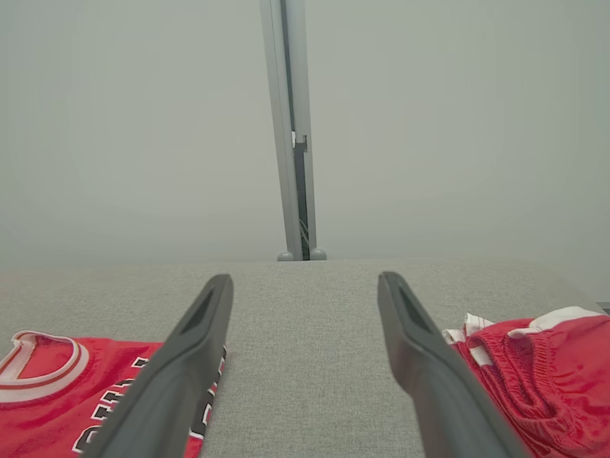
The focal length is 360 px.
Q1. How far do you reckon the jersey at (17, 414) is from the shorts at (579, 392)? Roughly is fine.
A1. 0.42 m

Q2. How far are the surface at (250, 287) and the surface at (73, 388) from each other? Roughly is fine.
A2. 0.22 m

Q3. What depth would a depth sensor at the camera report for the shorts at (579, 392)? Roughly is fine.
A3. 0.27 m

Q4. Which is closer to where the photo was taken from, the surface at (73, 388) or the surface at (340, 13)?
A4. the surface at (73, 388)

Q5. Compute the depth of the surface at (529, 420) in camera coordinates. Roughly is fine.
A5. 0.24 m

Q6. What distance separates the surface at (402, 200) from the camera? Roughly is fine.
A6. 0.75 m

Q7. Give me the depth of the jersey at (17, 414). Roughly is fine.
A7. 0.26 m

